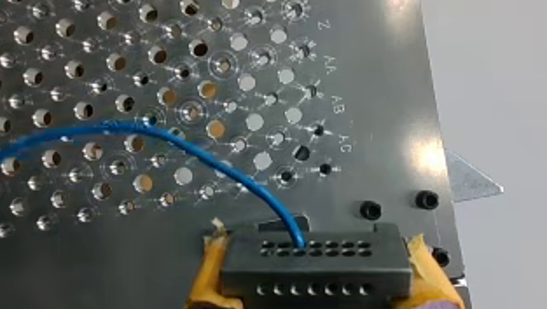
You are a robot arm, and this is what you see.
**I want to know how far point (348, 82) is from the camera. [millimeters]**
Roughly 264 millimeters from the viewpoint.

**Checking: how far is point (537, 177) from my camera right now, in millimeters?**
Depth: 283 millimeters.

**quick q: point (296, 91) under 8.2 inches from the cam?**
No.

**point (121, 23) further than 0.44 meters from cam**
No.

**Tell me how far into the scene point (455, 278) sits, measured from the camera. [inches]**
Close to 10.4 inches.

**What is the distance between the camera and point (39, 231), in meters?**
0.265 meters.

